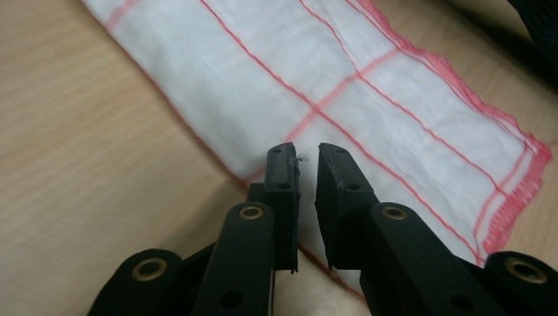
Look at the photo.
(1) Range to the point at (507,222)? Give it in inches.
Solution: Around 6.9 in
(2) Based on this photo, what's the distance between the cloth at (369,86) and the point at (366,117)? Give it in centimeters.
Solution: Around 2.7 cm
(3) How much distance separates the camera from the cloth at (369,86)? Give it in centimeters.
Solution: Around 18.4 cm
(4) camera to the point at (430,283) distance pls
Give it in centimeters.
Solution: Around 5.0 cm
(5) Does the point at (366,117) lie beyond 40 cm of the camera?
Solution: No
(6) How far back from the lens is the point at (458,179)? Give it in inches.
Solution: Around 6.9 in
